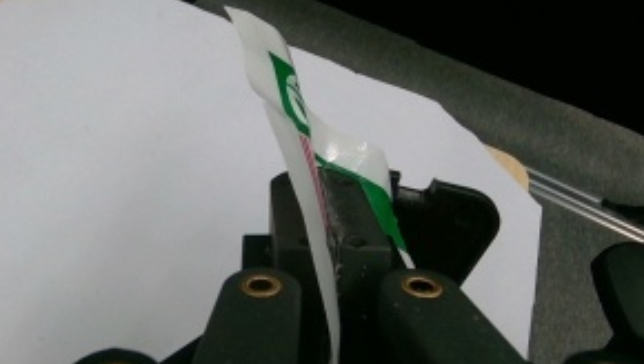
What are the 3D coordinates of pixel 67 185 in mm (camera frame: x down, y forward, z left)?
(2, 314, 176)

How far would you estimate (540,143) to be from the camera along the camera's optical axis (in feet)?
5.026

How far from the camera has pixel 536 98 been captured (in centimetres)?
165.9

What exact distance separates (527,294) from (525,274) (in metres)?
0.016

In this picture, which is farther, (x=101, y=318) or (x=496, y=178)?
(x=496, y=178)

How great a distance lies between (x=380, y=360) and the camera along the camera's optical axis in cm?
7.8

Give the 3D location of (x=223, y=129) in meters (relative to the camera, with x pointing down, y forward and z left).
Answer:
(-0.042, 0.378, 0.079)

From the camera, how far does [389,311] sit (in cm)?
7.1

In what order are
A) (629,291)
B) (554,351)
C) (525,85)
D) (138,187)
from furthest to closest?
(525,85) > (554,351) > (629,291) > (138,187)

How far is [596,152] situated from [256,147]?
1.482m

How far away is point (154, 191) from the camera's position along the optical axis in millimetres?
329

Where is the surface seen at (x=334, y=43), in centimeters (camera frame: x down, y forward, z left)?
(-45.3, 157.6, -3.6)

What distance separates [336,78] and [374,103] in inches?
1.63

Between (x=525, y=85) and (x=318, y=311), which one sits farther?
(x=525, y=85)

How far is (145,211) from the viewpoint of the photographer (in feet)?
1.043

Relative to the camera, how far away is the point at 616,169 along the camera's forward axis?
1.541 m

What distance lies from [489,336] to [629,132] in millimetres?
1880

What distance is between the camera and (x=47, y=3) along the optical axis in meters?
0.417

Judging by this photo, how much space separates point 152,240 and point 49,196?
0.254 ft

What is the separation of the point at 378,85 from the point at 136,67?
0.217 metres

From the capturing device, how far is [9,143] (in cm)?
32.2

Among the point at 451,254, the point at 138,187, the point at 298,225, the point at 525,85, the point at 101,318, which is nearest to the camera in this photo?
the point at 298,225
